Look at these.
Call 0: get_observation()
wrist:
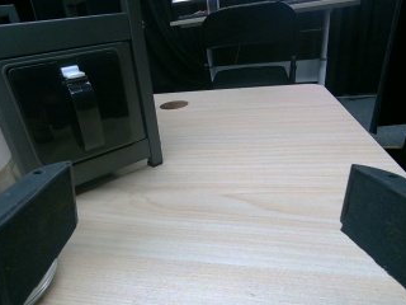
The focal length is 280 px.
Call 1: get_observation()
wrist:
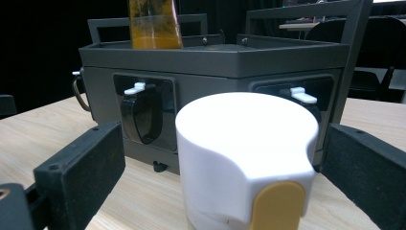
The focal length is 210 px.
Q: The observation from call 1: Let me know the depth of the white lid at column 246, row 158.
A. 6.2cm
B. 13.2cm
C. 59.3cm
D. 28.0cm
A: A
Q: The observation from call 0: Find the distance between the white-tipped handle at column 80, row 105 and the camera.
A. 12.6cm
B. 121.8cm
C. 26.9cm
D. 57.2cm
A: C
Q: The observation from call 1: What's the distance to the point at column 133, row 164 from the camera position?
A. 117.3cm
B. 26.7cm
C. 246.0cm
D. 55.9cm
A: B
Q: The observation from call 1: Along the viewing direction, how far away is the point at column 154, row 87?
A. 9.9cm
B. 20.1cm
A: B
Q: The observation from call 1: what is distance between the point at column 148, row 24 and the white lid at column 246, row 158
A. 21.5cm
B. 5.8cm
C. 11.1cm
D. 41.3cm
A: A
